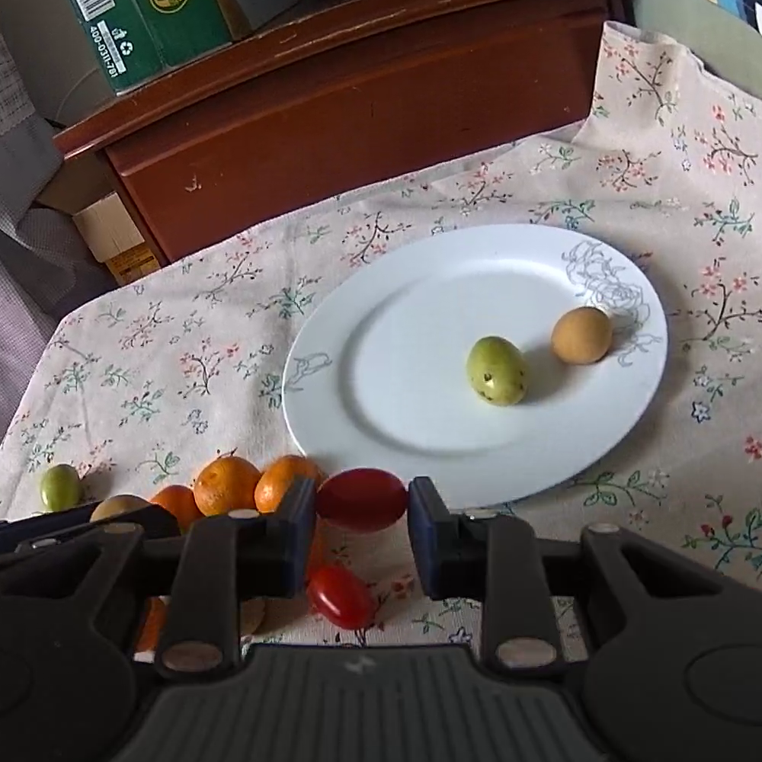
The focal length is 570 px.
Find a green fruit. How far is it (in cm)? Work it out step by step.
Location: (494, 361)
Edge pixels: (496, 336), (496, 405)
Apparent span = 405 - 336 = 69 px
Real span ≈ 3.2 cm
Distance = focal length · real span / apparent span = 570 · 3.2 / 69 = 26.4 cm
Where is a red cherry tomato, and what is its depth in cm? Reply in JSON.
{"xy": [337, 591], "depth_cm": 20.8}
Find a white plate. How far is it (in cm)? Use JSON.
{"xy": [376, 389], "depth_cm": 30.1}
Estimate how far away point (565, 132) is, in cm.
41.9
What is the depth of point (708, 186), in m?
0.317
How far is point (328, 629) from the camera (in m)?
0.213
